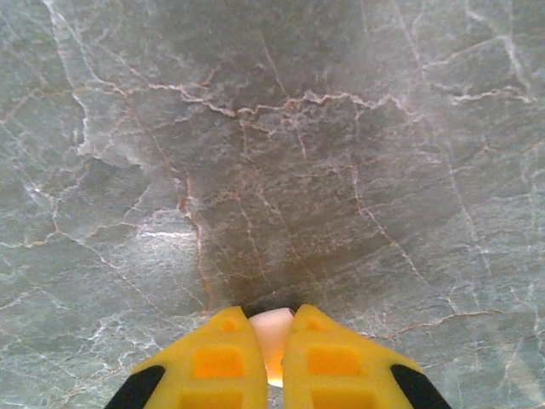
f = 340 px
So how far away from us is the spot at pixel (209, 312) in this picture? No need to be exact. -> 94 millimeters
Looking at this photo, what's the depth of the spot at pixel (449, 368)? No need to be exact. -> 106 millimeters
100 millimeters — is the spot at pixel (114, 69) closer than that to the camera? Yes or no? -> yes
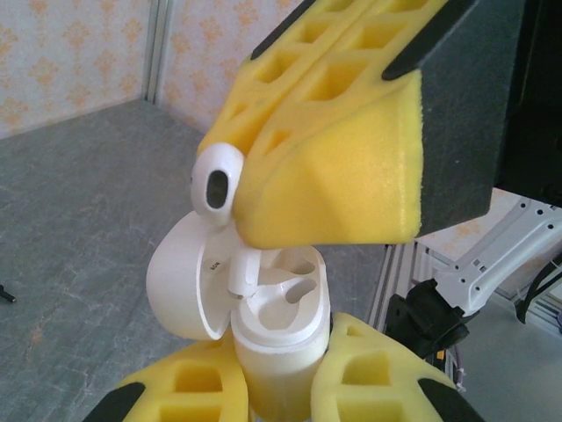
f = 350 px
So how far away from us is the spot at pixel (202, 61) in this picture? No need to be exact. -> 821 millimeters
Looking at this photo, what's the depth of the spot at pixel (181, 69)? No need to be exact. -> 854 millimeters
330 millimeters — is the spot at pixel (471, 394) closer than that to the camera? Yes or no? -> no
